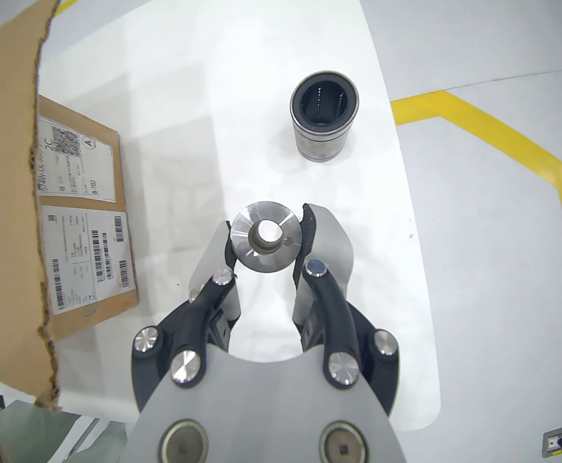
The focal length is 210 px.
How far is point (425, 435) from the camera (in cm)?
66.6
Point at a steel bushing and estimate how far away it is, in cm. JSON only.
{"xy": [283, 221], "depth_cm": 10.7}
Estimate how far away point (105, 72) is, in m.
0.287
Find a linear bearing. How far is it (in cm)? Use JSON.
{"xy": [324, 131], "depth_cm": 15.2}
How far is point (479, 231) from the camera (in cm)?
64.8
